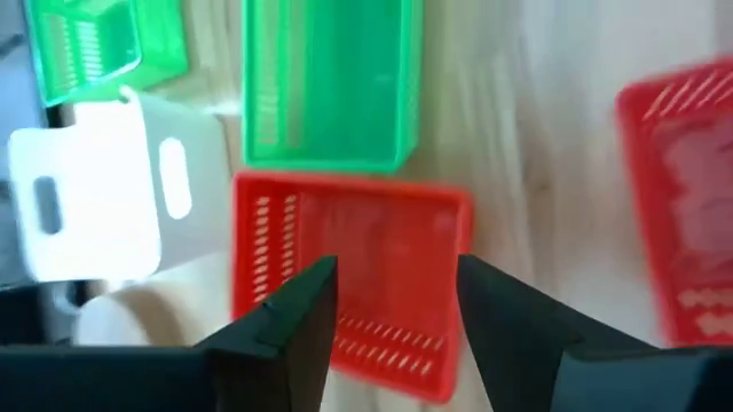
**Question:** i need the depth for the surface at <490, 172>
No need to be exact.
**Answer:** ~24 centimetres

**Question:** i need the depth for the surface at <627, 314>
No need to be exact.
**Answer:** ~22 centimetres

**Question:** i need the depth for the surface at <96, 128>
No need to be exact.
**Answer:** ~35 centimetres

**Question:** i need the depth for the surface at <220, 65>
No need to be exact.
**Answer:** ~34 centimetres

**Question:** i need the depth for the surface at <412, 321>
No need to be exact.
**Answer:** ~27 centimetres

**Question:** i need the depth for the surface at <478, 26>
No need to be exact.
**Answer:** ~24 centimetres

